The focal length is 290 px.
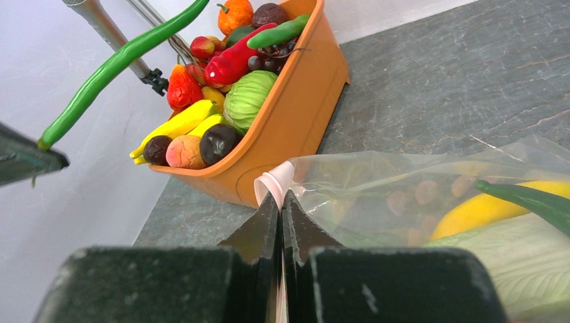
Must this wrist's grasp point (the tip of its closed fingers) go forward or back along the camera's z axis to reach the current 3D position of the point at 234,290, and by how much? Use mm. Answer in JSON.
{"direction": "back", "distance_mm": 113}

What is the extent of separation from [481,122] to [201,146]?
1.206 feet

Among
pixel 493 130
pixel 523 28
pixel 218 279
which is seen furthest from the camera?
pixel 523 28

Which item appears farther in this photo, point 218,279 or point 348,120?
point 348,120

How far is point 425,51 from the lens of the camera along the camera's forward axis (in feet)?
1.66

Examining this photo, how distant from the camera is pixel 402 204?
38.2cm

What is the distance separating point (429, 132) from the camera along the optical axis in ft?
1.35

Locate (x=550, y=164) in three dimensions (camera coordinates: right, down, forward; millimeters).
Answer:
(284, 2, 307)

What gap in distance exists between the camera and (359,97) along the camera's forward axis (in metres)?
0.54

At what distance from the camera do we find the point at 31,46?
63.9 centimetres

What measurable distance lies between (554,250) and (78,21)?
3.162ft

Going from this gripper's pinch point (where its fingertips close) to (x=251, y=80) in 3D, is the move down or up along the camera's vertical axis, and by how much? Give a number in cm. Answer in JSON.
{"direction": "up", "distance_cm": 12.8}

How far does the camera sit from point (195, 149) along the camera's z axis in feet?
1.41

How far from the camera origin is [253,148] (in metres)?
0.38

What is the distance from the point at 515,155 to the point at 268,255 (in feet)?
1.23

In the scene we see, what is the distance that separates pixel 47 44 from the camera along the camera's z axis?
2.166ft

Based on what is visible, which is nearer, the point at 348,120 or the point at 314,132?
the point at 314,132

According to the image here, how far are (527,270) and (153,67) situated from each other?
3.009ft

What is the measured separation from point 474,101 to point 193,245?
0.54 metres

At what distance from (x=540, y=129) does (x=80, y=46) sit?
91.5 cm

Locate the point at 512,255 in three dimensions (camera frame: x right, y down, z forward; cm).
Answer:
(20.7, 8.4, 26.0)

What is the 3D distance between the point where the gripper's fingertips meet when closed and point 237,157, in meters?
0.22

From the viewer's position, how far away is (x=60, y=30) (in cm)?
67.9

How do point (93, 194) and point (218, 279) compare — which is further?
point (93, 194)

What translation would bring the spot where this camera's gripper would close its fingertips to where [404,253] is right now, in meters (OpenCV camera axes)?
(0.016, -0.006, -0.116)

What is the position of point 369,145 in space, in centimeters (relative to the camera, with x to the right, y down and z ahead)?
(13.6, -2.7, 46.1)

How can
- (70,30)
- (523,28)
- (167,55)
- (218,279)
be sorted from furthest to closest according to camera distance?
(167,55) > (70,30) > (523,28) > (218,279)
